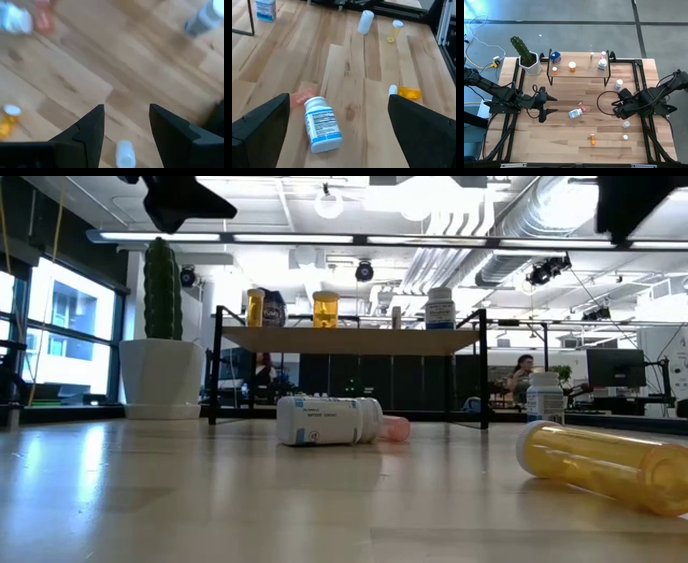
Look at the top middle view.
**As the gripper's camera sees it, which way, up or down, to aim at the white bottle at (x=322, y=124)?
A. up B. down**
B.

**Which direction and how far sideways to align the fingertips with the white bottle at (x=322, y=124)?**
1.7 cm to the left

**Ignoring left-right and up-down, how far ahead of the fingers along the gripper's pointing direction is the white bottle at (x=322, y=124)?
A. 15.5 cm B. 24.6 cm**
A.

